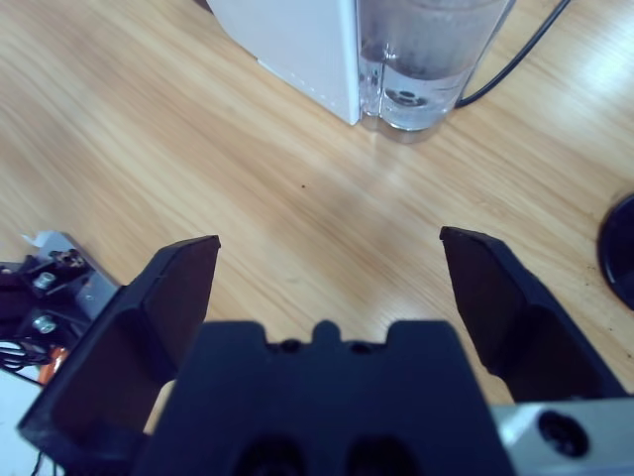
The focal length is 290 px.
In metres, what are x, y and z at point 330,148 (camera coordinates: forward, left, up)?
(0.286, -0.005, 0.101)

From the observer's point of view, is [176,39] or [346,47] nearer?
[346,47]

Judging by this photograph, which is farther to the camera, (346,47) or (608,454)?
(346,47)

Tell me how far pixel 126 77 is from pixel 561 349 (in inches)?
17.12

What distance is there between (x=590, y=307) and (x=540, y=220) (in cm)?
8.4

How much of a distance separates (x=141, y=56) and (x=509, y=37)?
1.256 feet

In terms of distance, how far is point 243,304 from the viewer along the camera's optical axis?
28.3 centimetres

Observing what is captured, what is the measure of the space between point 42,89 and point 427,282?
492 mm

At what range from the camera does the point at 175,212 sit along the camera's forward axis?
301mm

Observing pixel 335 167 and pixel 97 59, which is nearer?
pixel 335 167

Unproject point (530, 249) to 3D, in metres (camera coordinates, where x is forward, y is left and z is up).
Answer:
(0.254, -0.178, 0.002)

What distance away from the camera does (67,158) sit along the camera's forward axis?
32.4cm

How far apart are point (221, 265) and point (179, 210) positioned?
7.3 cm

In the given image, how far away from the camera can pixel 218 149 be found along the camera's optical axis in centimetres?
30.1

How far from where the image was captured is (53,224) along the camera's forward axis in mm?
319

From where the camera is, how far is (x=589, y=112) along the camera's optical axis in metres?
0.256

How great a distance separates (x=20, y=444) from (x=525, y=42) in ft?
2.179

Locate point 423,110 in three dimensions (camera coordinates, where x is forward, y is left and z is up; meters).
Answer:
(0.226, -0.076, 0.108)

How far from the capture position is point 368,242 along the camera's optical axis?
27.3 cm

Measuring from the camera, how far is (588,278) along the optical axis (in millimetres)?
246

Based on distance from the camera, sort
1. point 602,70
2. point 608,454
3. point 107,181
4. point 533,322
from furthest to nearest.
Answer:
1. point 107,181
2. point 602,70
3. point 533,322
4. point 608,454

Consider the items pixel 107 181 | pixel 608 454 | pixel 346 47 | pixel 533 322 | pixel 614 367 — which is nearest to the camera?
pixel 608 454

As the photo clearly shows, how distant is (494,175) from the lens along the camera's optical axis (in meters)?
0.263
